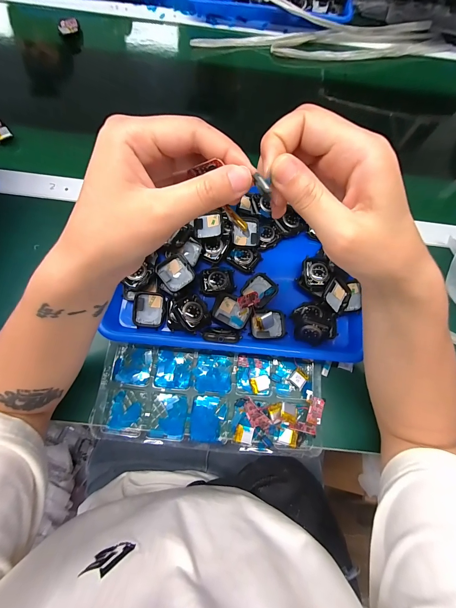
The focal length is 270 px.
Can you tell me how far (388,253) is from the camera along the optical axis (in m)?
0.149

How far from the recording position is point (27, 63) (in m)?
1.078

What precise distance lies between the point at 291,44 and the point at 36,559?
82.6cm

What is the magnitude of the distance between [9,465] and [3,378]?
6.8 cm

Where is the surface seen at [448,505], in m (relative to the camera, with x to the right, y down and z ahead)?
(0.170, 0.155, 0.208)

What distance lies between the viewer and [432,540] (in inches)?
7.50

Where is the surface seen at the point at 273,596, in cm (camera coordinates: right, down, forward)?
(3.5, 22.4, 20.6)

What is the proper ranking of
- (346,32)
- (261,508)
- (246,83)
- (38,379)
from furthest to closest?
(246,83) → (346,32) → (261,508) → (38,379)

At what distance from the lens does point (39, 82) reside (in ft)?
3.798

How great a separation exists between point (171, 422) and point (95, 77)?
5.609 ft

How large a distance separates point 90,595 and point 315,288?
0.331m

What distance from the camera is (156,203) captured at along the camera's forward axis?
134mm

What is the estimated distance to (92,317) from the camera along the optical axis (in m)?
0.207

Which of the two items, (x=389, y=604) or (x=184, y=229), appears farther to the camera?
(x=184, y=229)

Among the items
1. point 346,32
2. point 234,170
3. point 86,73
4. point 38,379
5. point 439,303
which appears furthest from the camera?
point 86,73

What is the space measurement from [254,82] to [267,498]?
1.163 meters

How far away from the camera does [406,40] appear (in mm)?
532

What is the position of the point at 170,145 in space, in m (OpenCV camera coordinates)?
(-0.030, -0.082, 0.139)

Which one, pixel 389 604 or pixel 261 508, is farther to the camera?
pixel 261 508

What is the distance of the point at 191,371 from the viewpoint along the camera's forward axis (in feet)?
1.094

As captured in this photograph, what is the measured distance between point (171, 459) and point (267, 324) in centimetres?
31.6

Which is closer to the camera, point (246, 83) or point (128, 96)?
point (246, 83)

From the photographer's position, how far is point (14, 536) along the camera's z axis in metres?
0.196
